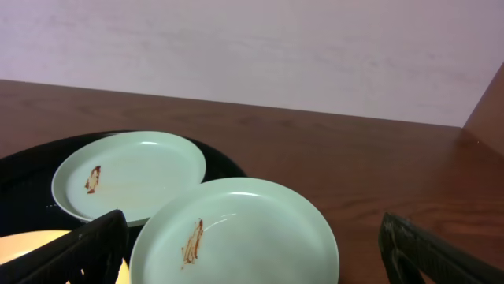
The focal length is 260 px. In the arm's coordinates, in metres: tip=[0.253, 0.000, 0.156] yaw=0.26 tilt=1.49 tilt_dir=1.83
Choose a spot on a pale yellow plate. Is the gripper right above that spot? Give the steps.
Pale yellow plate: at (18, 244)
Spot straight below the gripper: below the image
Gap right in the image ≈ -0.204 m
Gap up in the image ≈ 0.088 m
Image right, in the arm's axes = (cos(yaw), sin(yaw)) = (cos(0.26), sin(0.26)) = (0.966, 0.257)
Image up, in the arm's axes = (-sin(yaw), cos(yaw)) = (-0.257, 0.966)
Move = gap right × image right + gap up × image up = -0.204 × (0.966, 0.257) + 0.088 × (-0.257, 0.966) = (-0.220, 0.033) m
New position = tip + move = (0.253, 0.000) + (-0.220, 0.033) = (0.033, 0.033) m
Distance to move = √((-0.220)² + 0.033²) = 0.222 m
Lined up (within 0.02 m)? 0.222 ≥ 0.02, so no
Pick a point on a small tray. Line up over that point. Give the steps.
Small tray: at (30, 211)
Spot straight below the gripper: below the image
Gap right in the image ≈ -0.230 m
Gap up in the image ≈ 0.134 m
Image right, in the arm's axes = (cos(yaw), sin(yaw)) = (cos(0.26), sin(0.26)) = (0.966, 0.257)
Image up, in the arm's axes = (-sin(yaw), cos(yaw)) = (-0.257, 0.966)
Move = gap right × image right + gap up × image up = -0.230 × (0.966, 0.257) + 0.134 × (-0.257, 0.966) = (-0.257, 0.070) m
New position = tip + move = (0.253, 0.000) + (-0.257, 0.070) = (-0.004, 0.070) m
Distance to move = √((-0.257)² + 0.070²) = 0.266 m
Lined up already (within 0.02 m)? 0.266 ≥ 0.02, so no
